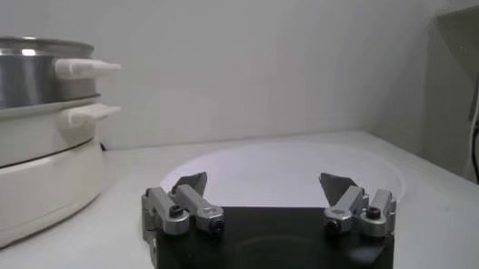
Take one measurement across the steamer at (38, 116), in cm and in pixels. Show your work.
Physical size ≈ 21.4 cm
Edges: (38, 38), (38, 231)
Size in the image = 231 - 38 = 193 px
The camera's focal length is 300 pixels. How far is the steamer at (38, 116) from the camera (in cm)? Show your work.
Depth = focal length · physical size / size in the image = 300 · 21.4 / 193 = 33.3 cm
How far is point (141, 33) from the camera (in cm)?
69.8
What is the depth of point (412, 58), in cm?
74.5
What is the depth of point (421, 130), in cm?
77.5
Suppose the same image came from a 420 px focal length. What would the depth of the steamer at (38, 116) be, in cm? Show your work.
Depth = focal length · physical size / size in the image = 420 · 21.4 / 193 = 46.6 cm
